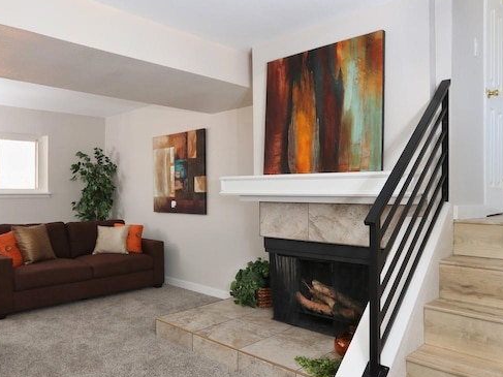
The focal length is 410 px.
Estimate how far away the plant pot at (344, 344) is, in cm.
244.4
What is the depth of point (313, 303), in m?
3.169
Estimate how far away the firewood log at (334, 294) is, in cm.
305.5
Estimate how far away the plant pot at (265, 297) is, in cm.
365.6
